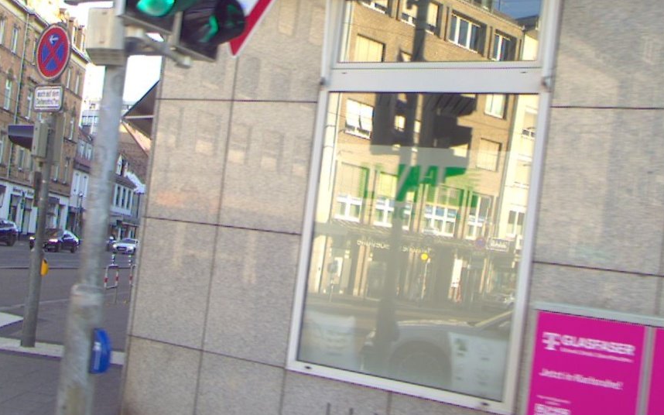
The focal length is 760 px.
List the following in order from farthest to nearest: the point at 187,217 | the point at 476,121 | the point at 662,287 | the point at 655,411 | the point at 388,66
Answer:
the point at 476,121
the point at 187,217
the point at 388,66
the point at 662,287
the point at 655,411

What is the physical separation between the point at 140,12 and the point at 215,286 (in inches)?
104

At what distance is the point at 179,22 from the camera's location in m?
3.18

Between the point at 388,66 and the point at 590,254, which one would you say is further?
the point at 388,66

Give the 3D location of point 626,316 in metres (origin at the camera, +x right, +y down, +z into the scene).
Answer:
(1.51, 0.55, 4.08)

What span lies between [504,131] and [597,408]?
17.0 ft

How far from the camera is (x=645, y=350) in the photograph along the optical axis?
3920mm

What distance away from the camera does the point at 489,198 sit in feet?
15.3

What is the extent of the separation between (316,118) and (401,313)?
1373mm

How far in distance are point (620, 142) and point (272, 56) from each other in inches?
91.4

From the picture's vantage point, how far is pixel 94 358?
342 inches

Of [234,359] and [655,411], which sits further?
[234,359]

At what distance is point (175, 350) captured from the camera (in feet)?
17.7

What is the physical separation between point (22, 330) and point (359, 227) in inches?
283

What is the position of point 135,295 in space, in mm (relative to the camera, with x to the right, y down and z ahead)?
(-1464, 628, 5551)

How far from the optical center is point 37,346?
8.92 m

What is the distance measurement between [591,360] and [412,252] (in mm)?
1251

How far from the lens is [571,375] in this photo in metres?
4.02

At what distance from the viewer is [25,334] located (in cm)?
1000

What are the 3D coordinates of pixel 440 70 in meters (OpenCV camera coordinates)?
(0.66, -0.81, 4.86)

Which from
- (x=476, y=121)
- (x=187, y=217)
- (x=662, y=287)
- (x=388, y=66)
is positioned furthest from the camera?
(x=476, y=121)

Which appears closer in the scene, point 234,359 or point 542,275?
point 542,275

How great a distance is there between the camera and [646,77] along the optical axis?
4386 millimetres
